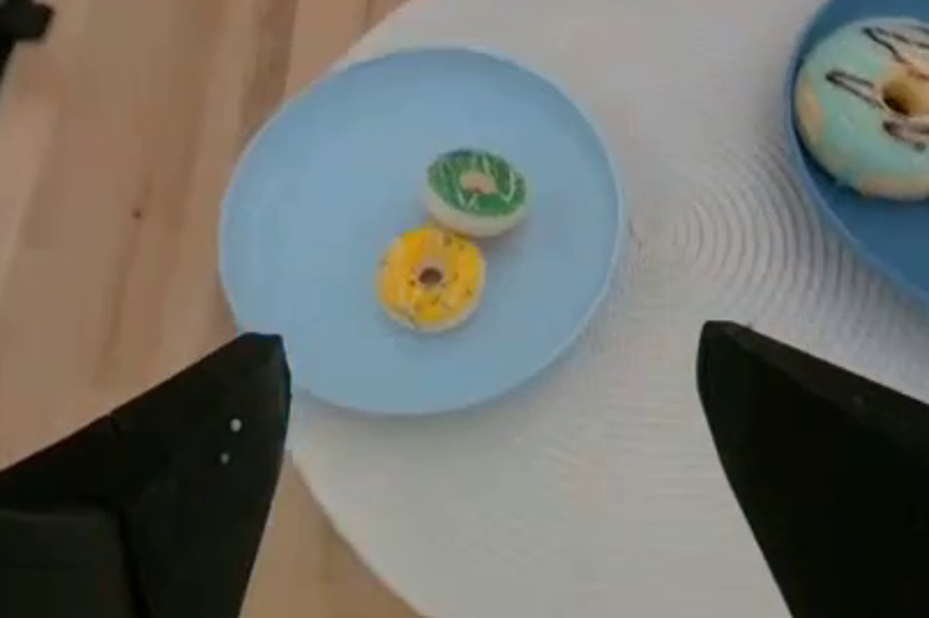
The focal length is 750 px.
For the tiny yellow donut near (432, 275) and the light blue plate near (307, 287), the object closer to the fingertips of the gripper is the tiny yellow donut.
direction to move the tiny green donut near (476, 190) to reach the light blue plate near (307, 287), left or right: left
For the light blue plate near (307, 287) versus the tiny green donut near (476, 190) in the camera frame, the vertical direction is down.
